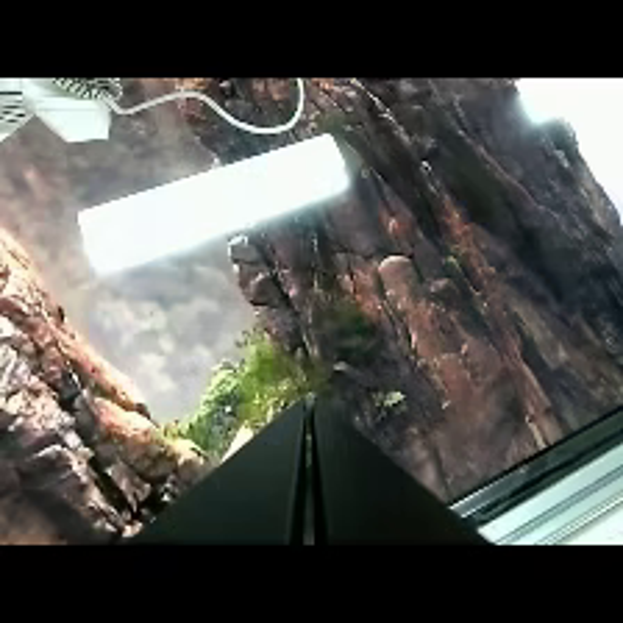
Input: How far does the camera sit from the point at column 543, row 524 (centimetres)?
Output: Its depth is about 47.7 centimetres.
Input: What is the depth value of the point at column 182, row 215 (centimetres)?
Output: It's roughly 48.0 centimetres from the lens.
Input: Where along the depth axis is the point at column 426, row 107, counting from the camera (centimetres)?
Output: That's 54.4 centimetres.
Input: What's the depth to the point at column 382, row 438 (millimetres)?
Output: Estimated at 469 millimetres.
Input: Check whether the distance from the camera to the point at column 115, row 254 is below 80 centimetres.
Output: Yes.
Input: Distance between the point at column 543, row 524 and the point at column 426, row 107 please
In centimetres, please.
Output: They're about 33.5 centimetres apart.
